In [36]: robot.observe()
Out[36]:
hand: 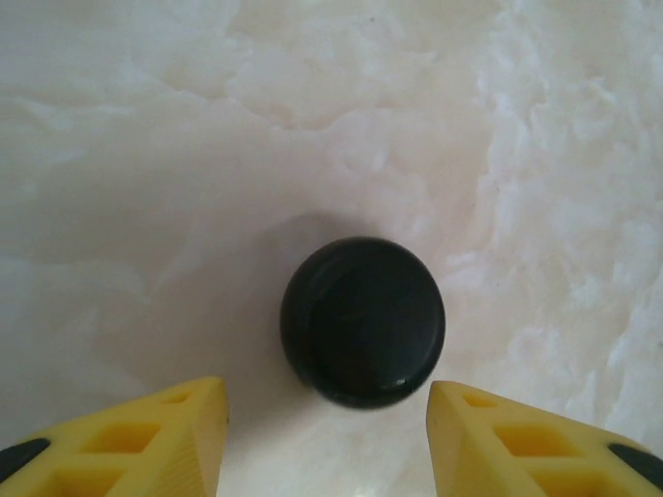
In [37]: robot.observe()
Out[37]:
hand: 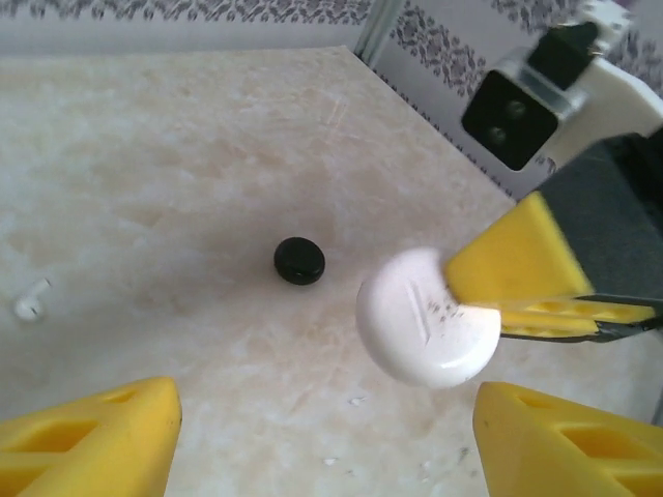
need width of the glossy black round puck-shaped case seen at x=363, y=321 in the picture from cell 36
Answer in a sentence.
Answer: I'd say 4.8 cm.
